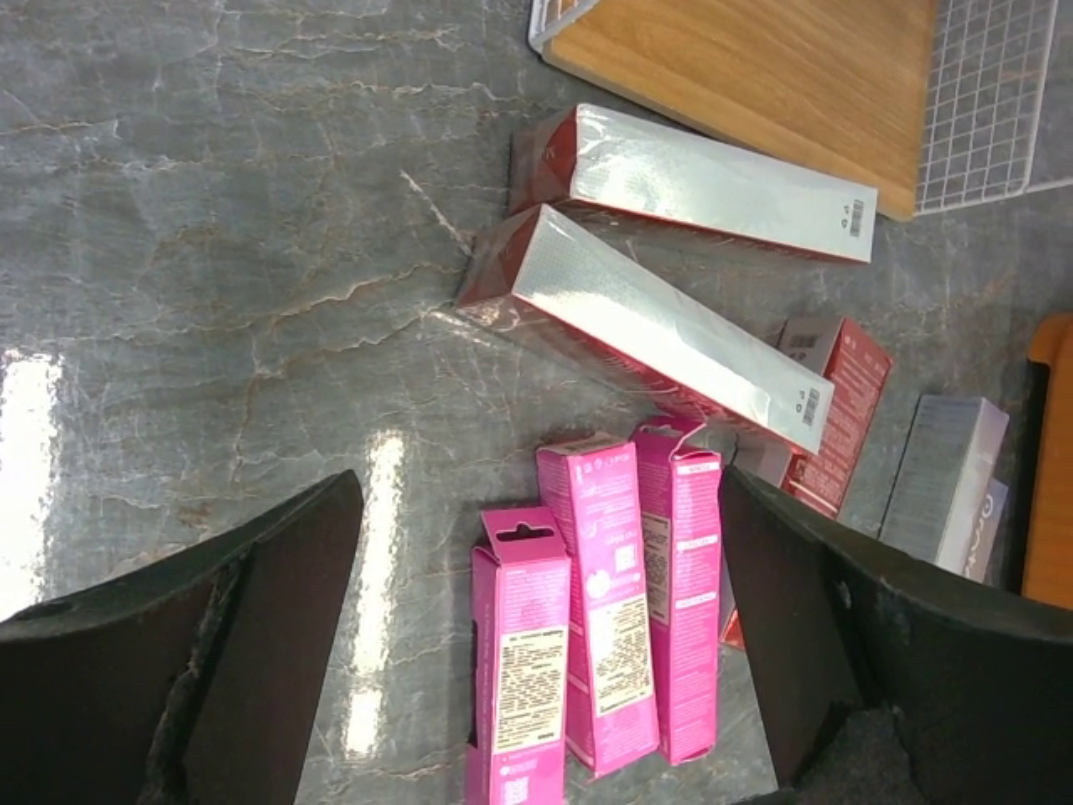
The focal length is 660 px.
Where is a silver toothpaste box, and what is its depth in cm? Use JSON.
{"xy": [549, 285], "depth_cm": 24.8}
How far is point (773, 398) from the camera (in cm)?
31.5
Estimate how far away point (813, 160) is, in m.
0.387
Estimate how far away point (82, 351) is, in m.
0.227
